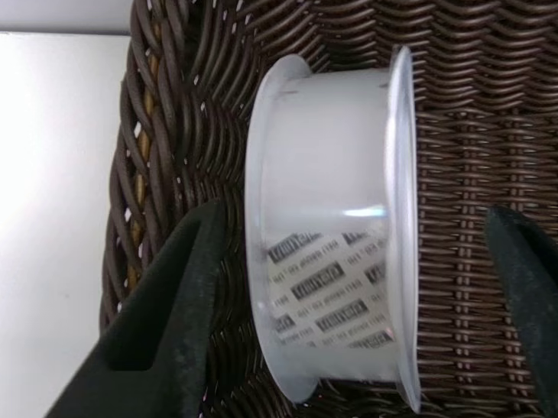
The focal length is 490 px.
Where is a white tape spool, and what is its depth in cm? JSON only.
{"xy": [330, 224], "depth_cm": 11.5}
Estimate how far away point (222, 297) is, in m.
0.157
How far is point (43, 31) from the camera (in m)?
0.267
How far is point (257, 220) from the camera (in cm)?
11.6
